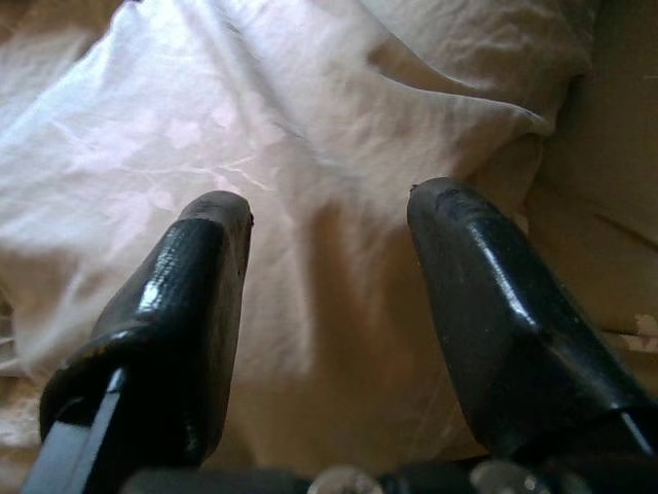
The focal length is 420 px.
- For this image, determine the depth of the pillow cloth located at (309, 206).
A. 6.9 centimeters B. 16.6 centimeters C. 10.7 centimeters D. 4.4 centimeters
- B. 16.6 centimeters
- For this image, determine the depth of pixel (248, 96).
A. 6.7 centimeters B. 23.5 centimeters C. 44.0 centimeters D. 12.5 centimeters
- B. 23.5 centimeters
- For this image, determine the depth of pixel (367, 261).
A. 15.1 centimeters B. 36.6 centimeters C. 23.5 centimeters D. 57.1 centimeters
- A. 15.1 centimeters
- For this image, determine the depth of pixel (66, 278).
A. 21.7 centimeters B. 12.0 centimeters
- A. 21.7 centimeters
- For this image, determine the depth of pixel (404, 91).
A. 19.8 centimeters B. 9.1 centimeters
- A. 19.8 centimeters
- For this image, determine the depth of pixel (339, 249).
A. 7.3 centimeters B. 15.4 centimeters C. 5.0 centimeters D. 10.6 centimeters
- B. 15.4 centimeters
